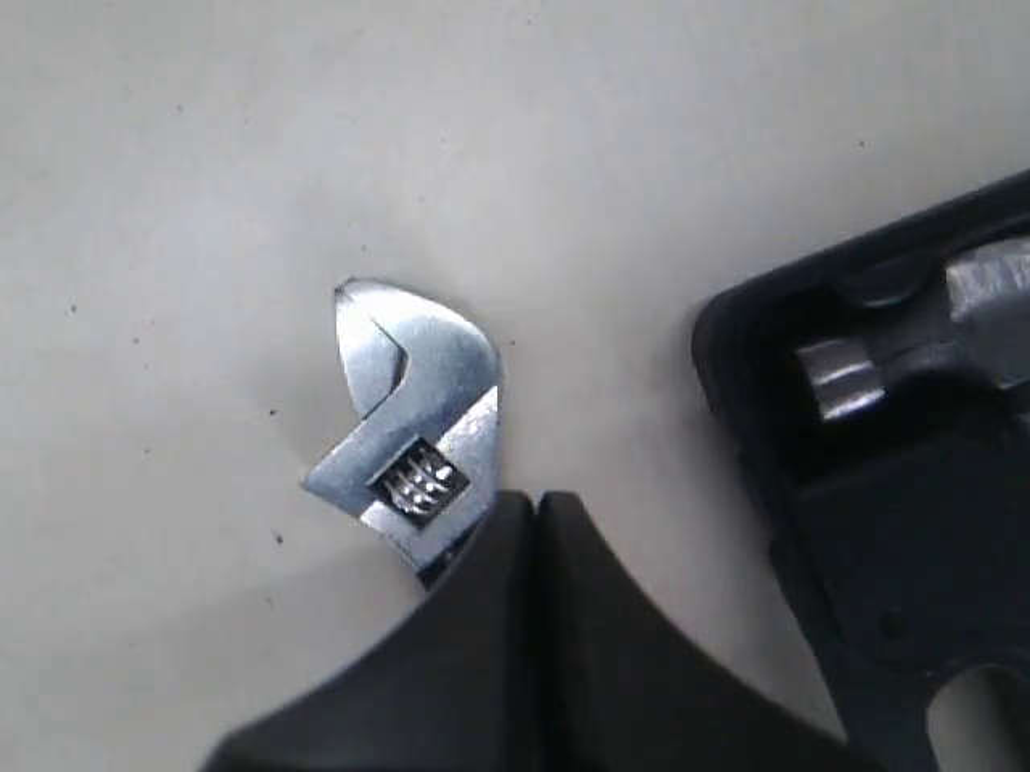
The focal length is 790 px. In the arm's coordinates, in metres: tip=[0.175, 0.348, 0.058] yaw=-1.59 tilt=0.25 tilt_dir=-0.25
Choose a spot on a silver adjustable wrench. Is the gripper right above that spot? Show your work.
Silver adjustable wrench: at (409, 420)
Going straight down, the gripper lands at: (499, 470)
Gap right in the image ≈ -0.020 m
Gap up in the image ≈ 0.012 m
Image right, in the arm's axes = (cos(yaw), sin(yaw)) = (cos(-1.59), sin(-1.59)) = (-0.019, -1.000)
Image up, in the arm's axes = (-sin(yaw), cos(yaw)) = (1.000, -0.019)
Move = gap right × image right + gap up × image up = -0.020 × (-0.019, -1.000) + 0.012 × (1.000, -0.019) = (0.012, 0.020) m
Goal = tip + move = (0.175, 0.348) + (0.012, 0.020) = (0.187, 0.368) m
Distance to move = √(0.012² + 0.020²) = 0.023 m
Lined up (within 0.02 m)? 0.023 ≥ 0.02, so no
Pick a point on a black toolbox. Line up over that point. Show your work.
Black toolbox: at (902, 531)
Going straight down, the gripper lands at: (499, 470)
Gap right in the image ≈ 0.077 m
Gap up in the image ≈ -0.004 m
Image right, in the arm's axes = (cos(yaw), sin(yaw)) = (cos(-1.59), sin(-1.59)) = (-0.019, -1.000)
Image up, in the arm's axes = (-sin(yaw), cos(yaw)) = (1.000, -0.019)
Move = gap right × image right + gap up × image up = 0.077 × (-0.019, -1.000) + (-0.004) × (1.000, -0.019) = (-0.005, -0.077) m
Goal = tip + move = (0.175, 0.348) + (-0.005, -0.077) = (0.170, 0.271) m
Distance to move = √((-0.005)² + (-0.077)²) = 0.077 m
Lined up before the move (within 0.02 m)? 0.077 ≥ 0.02, so no
